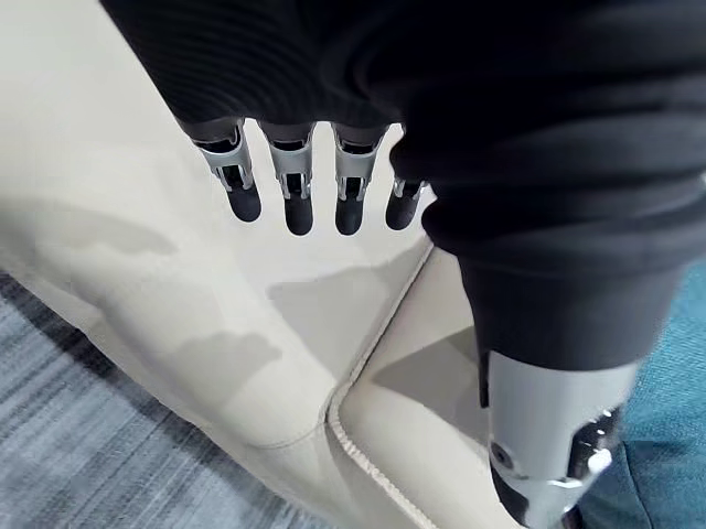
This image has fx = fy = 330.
Input: Estimate the camera's range to the spot at [559, 223]. Use millimetres. Answer in JSON.
Output: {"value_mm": 52}
Input: Estimate the camera's range to the spot at [282, 319]. Use millimetres. Answer in JSON.
Output: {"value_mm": 250}
Input: Estimate the camera's range to the spot at [627, 369]. Use millimetres. Answer in JSON.
Output: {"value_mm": 63}
Input: Estimate the camera's range to the spot at [139, 477]. Use millimetres. Answer in JSON.
Output: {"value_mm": 510}
Input: Estimate the camera's range to the spot at [352, 366]. Use millimetres. Answer in JSON.
Output: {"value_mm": 275}
Input: Estimate the camera's range to the spot at [545, 375]. Use millimetres. Answer in JSON.
Output: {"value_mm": 66}
